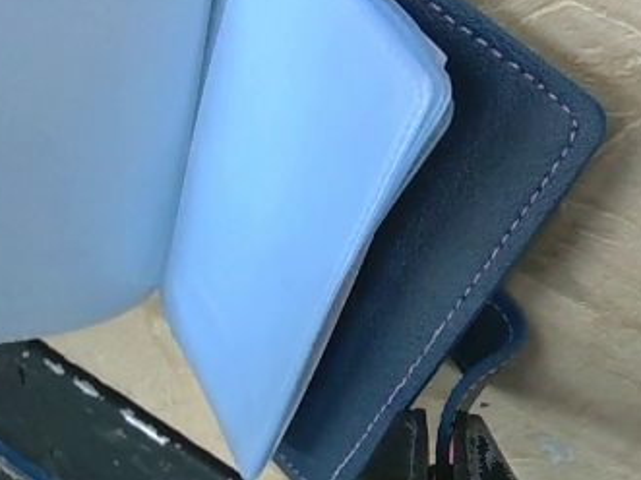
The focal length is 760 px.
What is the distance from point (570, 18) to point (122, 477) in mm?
204

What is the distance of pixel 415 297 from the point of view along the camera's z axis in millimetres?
139

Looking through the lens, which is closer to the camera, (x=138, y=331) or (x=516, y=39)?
(x=516, y=39)

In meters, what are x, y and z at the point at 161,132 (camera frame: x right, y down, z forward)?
(-0.029, -0.020, 0.155)

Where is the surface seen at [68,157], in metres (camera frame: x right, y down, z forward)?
(-0.044, -0.014, 0.148)

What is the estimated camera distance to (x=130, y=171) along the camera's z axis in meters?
0.16

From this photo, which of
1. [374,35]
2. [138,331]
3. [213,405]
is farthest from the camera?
[138,331]

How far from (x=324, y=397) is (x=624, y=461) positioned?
0.07 meters

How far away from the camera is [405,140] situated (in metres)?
0.11

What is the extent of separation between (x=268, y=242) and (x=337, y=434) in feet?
0.16

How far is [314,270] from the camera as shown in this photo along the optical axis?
132mm

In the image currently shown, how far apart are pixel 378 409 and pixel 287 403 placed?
1.9 cm

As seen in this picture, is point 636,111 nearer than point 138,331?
Yes

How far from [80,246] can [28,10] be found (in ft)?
0.15

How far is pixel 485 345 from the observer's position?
0.479ft

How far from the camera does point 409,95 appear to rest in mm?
110

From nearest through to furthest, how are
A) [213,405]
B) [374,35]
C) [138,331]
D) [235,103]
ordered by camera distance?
[374,35] → [235,103] → [213,405] → [138,331]

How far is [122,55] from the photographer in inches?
5.59

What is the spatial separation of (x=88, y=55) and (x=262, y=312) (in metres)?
0.05

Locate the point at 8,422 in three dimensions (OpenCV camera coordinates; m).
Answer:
(-0.108, 0.065, 0.282)

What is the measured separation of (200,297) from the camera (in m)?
0.17

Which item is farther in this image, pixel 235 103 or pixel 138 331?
pixel 138 331

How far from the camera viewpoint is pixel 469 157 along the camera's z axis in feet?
0.41
